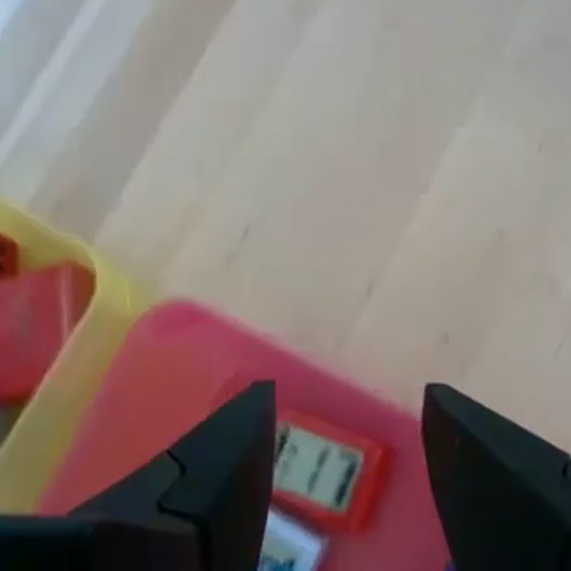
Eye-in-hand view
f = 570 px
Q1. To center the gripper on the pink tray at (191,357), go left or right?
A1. Left

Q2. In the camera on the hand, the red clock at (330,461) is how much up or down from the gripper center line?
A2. Down 7.0 cm

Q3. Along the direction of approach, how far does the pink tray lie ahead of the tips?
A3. Approx. 10.1 cm

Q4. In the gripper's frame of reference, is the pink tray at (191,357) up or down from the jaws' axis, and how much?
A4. Down 3.6 cm

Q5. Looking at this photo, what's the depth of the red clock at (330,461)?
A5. Approx. 21.1 cm

